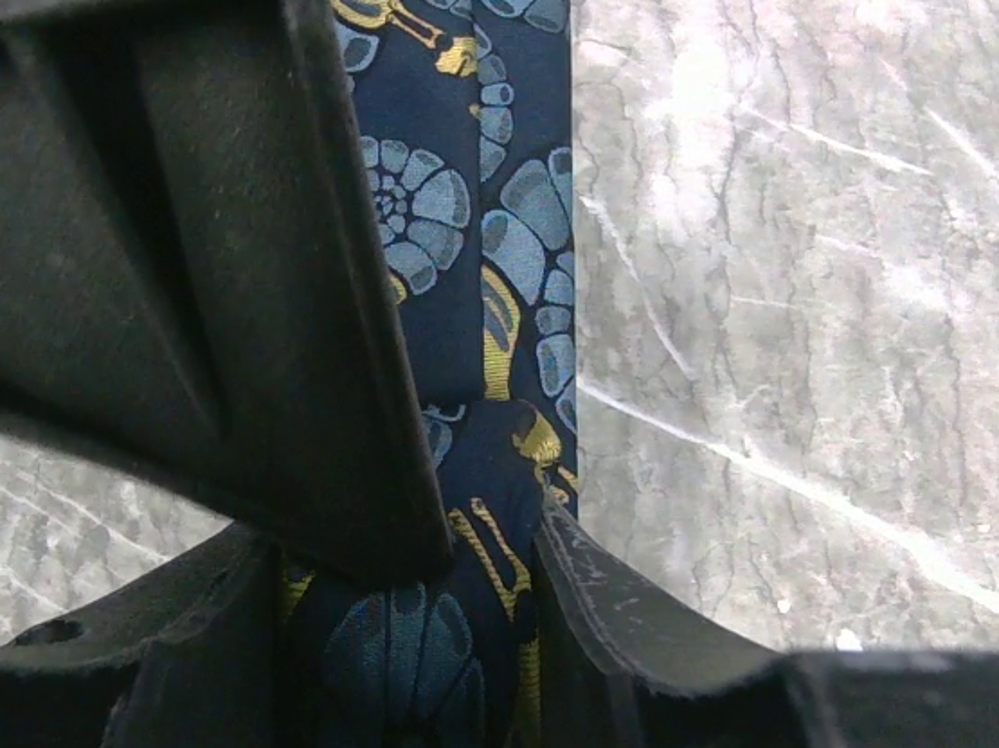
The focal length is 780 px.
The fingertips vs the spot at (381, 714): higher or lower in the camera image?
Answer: Higher.
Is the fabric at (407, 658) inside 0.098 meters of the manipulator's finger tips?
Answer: Yes.
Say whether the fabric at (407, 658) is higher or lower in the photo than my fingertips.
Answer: Lower.
